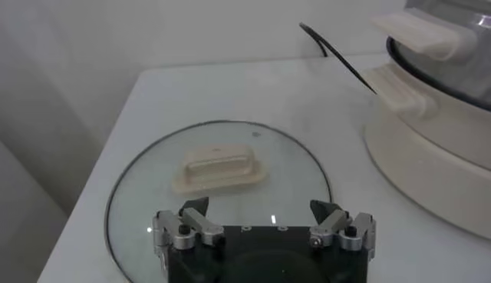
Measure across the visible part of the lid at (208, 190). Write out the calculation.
True size ≈ 28.1 cm
Endpoints: (105, 229), (311, 153)
Apparent size = √((311 - 105)² + (229 - 153)²) = 220 px
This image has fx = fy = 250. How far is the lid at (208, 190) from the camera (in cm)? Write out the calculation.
Depth = focal length × true size / apparent size = 250 × 28.1 / 220 = 31.9 cm
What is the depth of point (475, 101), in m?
0.212
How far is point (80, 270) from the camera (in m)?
0.265
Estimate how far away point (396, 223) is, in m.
0.290
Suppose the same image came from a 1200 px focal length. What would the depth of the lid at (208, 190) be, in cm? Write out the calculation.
Depth = focal length × true size / apparent size = 1200 × 28.1 / 220 = 153.3 cm
